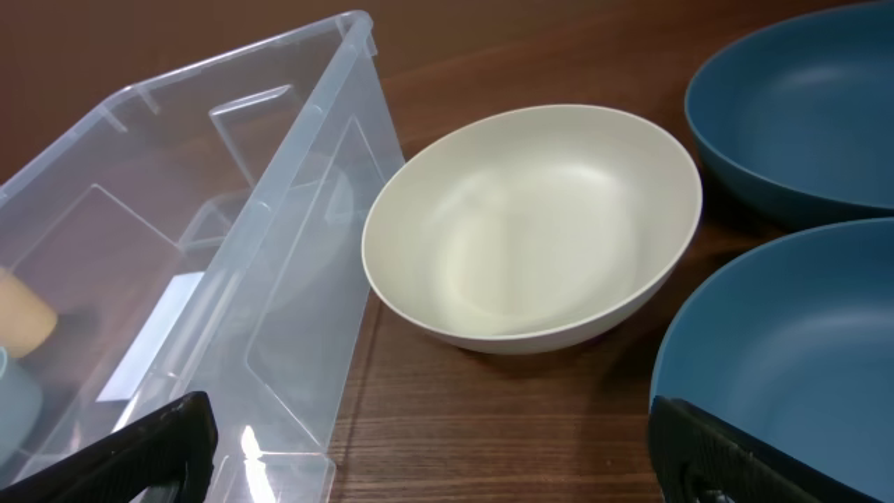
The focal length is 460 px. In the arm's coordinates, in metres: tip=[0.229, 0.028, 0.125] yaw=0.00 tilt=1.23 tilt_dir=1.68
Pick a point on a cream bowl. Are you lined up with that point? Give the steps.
Cream bowl: at (538, 225)
Spot straight below the gripper: below the image
Offset right in the image ≈ 0.027 m
Offset up in the image ≈ 0.196 m
Image right, in the arm's axes = (cos(yaw), sin(yaw)) = (cos(0.00), sin(0.00)) = (1.000, 0.000)
Image up, in the arm's axes = (-sin(yaw), cos(yaw)) = (0.000, 1.000)
Move = offset right × image right + offset up × image up = 0.027 × (1.000, 0.000) + 0.196 × (0.000, 1.000) = (0.027, 0.196) m
Goal = tip + move = (0.229, 0.028) + (0.027, 0.196) = (0.256, 0.224) m
Length of the move = √(0.027² + 0.196²) = 0.198 m
Lined up (within 0.02 m)? 0.198 ≥ 0.02, so no
